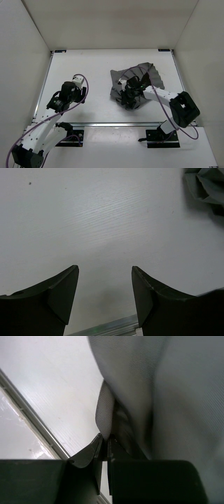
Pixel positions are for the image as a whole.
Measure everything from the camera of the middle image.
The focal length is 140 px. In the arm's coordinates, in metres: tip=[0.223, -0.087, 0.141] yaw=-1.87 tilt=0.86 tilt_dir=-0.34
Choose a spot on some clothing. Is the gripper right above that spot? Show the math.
Clothing: pixel (206, 185)
Where the gripper would land: (104, 259)
Offset right in the image ≈ 0.194 m
Offset up in the image ≈ 0.142 m
Image right, in the arm's axes = (cos(yaw), sin(yaw)) = (cos(-1.87), sin(-1.87)) = (-0.295, -0.956)
Image up, in the arm's axes = (-sin(yaw), cos(yaw)) = (0.956, -0.295)
Move = offset right × image right + offset up × image up = 0.194 × (-0.295, -0.956) + 0.142 × (0.956, -0.295) = (0.079, -0.227) m
Target = tip + move = (0.223, -0.087) + (0.079, -0.227) = (0.302, -0.314) m
Distance to move = √(0.079² + (-0.227)²) = 0.240 m
Lined up (within 0.02 m)? 0.240 ≥ 0.02, so no
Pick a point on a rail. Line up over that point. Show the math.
Rail: pixel (105, 329)
Where the gripper would land: (104, 259)
Offset right in the image ≈ 0.003 m
Offset up in the image ≈ -0.148 m
Image right, in the arm's axes = (cos(yaw), sin(yaw)) = (cos(-1.87), sin(-1.87)) = (-0.295, -0.956)
Image up, in the arm's axes = (-sin(yaw), cos(yaw)) = (0.956, -0.295)
Move = offset right × image right + offset up × image up = 0.003 × (-0.295, -0.956) + (-0.148) × (0.956, -0.295) = (-0.142, 0.041) m
Target = tip + move = (0.223, -0.087) + (-0.142, 0.041) = (0.081, -0.046) m
Distance to move = √((-0.142)² + 0.041²) = 0.148 m
Lined up to begin with (within 0.02 m)? 0.148 ≥ 0.02, so no
